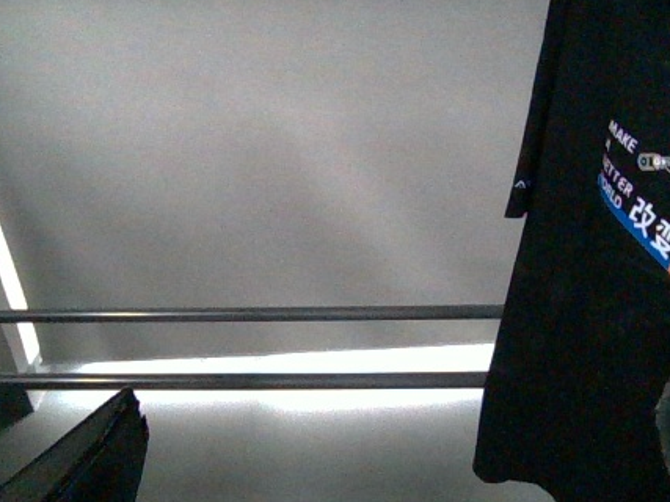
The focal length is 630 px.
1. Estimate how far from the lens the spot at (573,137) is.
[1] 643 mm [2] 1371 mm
1
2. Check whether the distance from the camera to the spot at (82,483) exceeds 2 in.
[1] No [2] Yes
2
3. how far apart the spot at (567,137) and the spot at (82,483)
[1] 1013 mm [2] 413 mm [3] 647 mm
3
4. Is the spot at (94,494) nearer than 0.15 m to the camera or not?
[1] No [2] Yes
2
